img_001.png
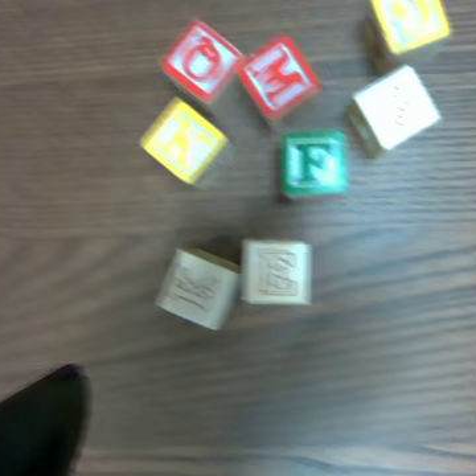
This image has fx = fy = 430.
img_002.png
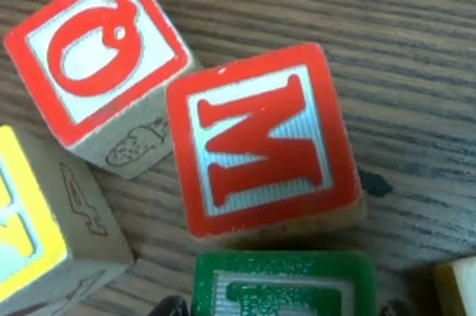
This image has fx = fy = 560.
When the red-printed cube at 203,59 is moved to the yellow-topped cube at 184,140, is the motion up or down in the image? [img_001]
Down.

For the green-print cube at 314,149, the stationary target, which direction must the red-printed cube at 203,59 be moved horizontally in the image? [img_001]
Right.

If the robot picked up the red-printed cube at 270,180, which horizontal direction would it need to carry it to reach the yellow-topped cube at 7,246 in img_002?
Left.

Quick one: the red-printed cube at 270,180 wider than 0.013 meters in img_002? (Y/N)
Y.

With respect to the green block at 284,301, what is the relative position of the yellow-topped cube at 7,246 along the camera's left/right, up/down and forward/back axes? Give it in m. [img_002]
Left: 0.049 meters, up: 0.007 meters, forward: 0.008 meters.

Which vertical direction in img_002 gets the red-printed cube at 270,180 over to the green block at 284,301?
Down.

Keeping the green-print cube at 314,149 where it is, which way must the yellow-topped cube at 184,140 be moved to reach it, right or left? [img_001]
Right.

